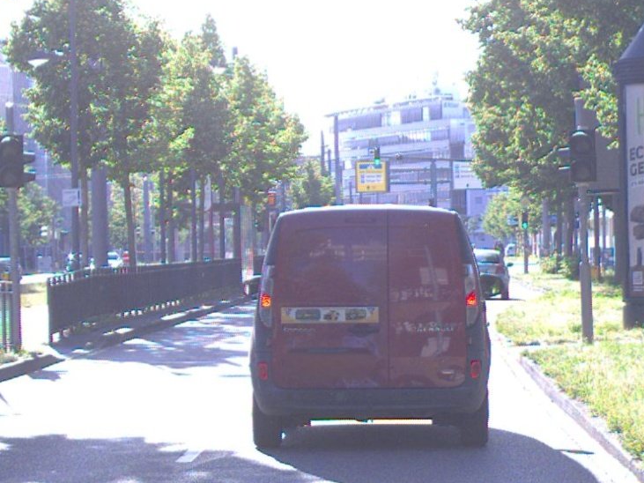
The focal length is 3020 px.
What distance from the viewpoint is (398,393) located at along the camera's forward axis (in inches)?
830

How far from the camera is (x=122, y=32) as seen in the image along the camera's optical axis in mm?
54300

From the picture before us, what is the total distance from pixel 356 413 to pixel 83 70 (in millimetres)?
33571

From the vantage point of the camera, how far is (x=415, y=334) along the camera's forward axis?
21.2m

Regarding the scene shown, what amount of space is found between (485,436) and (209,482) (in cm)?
496

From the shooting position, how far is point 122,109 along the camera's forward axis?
182 feet

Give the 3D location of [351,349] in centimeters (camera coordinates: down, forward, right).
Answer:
(75, 2117, 21)

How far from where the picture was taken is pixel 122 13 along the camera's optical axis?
54575 mm

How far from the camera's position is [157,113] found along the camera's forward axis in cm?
5504

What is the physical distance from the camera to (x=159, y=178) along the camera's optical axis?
64.5 metres

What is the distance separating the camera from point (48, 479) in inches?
754

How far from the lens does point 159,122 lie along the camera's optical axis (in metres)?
55.1

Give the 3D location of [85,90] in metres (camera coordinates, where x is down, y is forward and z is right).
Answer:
(-2.68, 54.14, -4.23)

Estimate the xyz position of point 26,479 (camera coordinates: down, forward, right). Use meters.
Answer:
(1.50, 19.16, -1.86)
